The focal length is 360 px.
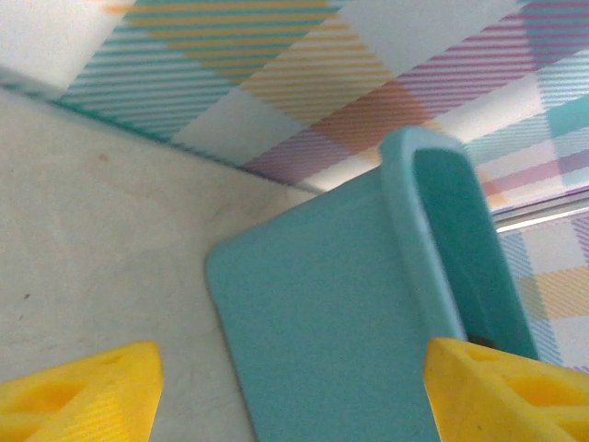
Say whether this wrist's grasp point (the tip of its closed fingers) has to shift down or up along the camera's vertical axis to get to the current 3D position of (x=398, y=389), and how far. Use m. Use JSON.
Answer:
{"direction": "down", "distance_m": 0.054}

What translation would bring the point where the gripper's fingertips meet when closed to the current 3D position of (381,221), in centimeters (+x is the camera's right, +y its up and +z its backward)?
(4.7, 3.6, -9.3)

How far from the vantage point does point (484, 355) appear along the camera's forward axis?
78mm

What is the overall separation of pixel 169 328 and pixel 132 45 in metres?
0.186

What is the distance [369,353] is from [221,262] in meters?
0.132

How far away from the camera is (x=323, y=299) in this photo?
8.60 inches

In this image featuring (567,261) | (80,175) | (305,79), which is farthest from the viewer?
(567,261)

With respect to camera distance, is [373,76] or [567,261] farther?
[567,261]

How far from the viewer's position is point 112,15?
196 millimetres

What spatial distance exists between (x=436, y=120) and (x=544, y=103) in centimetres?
10.7

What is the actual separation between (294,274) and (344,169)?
230 mm

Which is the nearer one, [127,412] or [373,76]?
[127,412]

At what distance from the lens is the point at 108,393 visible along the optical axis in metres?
0.067

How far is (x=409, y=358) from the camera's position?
185 millimetres

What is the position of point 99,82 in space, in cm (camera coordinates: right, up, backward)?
(-12.7, 9.4, -24.1)

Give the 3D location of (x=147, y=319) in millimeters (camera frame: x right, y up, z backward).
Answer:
(-96, -66, -244)

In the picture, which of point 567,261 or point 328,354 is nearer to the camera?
point 328,354

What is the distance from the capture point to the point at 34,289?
198 mm

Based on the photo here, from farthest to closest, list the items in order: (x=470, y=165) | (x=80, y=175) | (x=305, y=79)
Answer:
(x=470, y=165)
(x=305, y=79)
(x=80, y=175)

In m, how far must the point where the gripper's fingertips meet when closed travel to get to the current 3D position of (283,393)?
0.180

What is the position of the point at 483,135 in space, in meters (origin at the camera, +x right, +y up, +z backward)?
(0.217, 0.096, -0.400)

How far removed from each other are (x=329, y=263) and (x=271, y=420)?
0.451 ft

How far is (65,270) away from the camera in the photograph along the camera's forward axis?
0.213 meters

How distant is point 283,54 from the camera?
0.243m

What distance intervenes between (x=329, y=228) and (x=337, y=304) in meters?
0.044

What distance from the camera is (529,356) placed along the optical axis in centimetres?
33.2

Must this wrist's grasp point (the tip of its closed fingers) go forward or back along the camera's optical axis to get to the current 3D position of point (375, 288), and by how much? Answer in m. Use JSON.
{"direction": "forward", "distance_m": 0.100}
